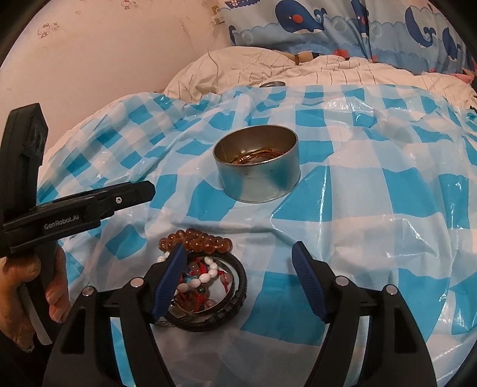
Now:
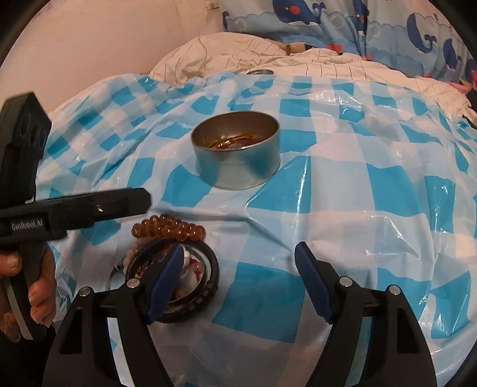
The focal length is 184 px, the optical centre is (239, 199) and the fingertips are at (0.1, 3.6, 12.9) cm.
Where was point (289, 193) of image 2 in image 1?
[311, 203]
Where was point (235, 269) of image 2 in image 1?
[262, 279]
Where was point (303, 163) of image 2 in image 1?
[323, 173]
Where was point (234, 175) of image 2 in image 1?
[257, 188]
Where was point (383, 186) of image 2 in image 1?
[399, 189]
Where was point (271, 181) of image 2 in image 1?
[293, 192]
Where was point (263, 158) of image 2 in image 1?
[285, 170]
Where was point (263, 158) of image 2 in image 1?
[284, 170]
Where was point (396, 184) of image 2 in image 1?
[412, 186]
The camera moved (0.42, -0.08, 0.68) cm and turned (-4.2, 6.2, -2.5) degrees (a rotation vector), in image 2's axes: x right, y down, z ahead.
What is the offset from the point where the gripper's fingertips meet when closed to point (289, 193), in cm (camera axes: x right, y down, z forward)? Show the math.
In image 1: (311, 203)
Lens distortion: small
Without the rotation = (311, 203) rotated by (4.2, -6.2, 2.5) degrees = (289, 192)
Shift in y = 192 - 193 = -1 px, too small to triangulate
Depth by eye ≈ 15.3 cm
Right of the camera = (x - centre x) * depth / focal length = (289 - 239) * 15.3 / 184 = 4.2 cm
Down from the camera = (y - centre y) * depth / focal length = (193 - 199) * 15.3 / 184 = -0.5 cm
From the fingertips = (right, down, depth) - fingertips = (4.2, -0.5, 15.3) - (0.1, 3.6, 12.9) = (4.1, -4.1, 2.4) cm
If I closed now, would that point be between the fingertips? no
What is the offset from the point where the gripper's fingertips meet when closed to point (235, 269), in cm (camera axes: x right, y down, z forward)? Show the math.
In image 1: (262, 279)
Lens distortion: small
Without the rotation = (262, 279) rotated by (4.2, -6.2, 2.5) degrees = (239, 263)
Shift in y = 263 - 269 = -6 px, too small to triangulate
Depth by eye ≈ 13.5 cm
Right of the camera ≈ -0.3 cm
Down from the camera ≈ 5.4 cm
From the fingertips = (right, down, depth) - fingertips = (-0.3, 5.4, 13.5) - (0.1, 3.6, 12.9) = (-0.4, 1.8, 0.6) cm
If I closed now, would that point be between the fingertips? no
